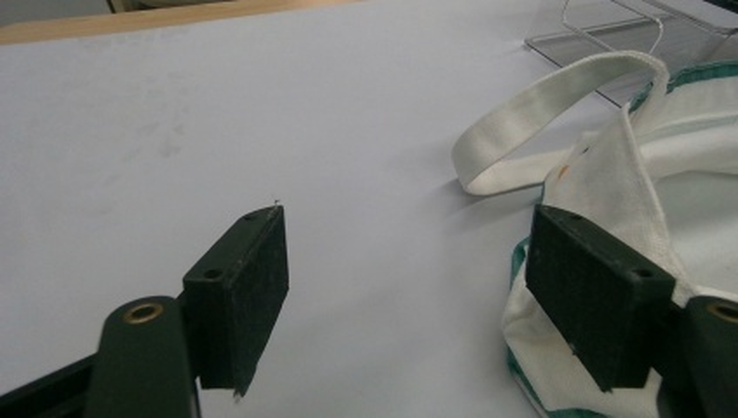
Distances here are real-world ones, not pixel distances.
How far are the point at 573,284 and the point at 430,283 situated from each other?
10.8cm

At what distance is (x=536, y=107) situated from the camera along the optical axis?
18.3 cm

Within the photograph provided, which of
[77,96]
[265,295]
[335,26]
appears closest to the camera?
[265,295]

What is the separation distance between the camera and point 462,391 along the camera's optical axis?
155 mm

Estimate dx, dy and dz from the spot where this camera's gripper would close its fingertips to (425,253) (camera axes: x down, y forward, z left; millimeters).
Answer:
(16, 86, -20)

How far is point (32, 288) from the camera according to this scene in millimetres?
173

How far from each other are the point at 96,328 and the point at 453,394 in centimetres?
15.5

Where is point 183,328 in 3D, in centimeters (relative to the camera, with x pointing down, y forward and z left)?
(2.0, 6.4, 3.2)

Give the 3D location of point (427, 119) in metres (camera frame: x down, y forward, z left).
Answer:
(-0.067, 0.280, -0.043)

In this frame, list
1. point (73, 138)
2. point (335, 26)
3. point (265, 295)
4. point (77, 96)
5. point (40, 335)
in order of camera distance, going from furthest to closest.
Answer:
point (335, 26), point (77, 96), point (73, 138), point (40, 335), point (265, 295)

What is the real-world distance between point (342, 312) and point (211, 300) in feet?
0.371

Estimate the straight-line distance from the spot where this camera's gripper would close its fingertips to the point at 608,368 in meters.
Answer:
0.060

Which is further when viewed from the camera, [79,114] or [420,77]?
[420,77]

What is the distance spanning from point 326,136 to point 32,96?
0.701 ft

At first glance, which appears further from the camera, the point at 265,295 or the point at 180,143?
the point at 180,143

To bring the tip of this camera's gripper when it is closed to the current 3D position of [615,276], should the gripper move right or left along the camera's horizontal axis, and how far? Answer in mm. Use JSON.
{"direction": "right", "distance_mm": 37}

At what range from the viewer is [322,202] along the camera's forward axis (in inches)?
8.61

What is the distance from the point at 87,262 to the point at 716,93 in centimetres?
34.2

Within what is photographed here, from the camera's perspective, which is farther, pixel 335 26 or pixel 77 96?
pixel 335 26

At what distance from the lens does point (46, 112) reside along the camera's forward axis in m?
0.257

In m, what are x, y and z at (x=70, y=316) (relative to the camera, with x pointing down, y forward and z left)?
(0.047, 0.165, 0.132)

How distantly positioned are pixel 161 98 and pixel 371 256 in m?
0.204

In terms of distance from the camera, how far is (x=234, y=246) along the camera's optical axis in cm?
8.0

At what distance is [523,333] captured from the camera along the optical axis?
129 millimetres

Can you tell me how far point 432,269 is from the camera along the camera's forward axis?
0.194 meters

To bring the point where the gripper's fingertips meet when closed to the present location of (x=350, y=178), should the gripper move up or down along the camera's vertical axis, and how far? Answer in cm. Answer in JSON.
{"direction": "up", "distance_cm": 2.6}

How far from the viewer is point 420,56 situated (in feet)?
1.123
